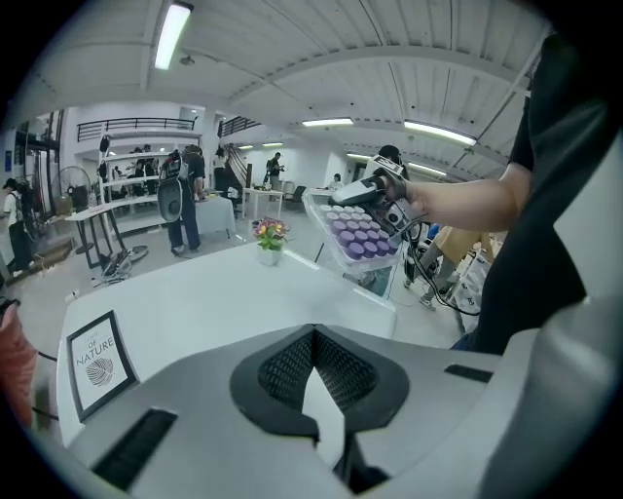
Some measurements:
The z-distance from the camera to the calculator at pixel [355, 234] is 16.6 centimetres.
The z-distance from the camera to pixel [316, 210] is 20.5 centimetres.
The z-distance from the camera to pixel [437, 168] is 349.2 centimetres.
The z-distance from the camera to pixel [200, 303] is 29.7 centimetres.
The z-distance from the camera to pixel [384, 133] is 299.9 centimetres.
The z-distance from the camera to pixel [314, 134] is 401.7 centimetres.
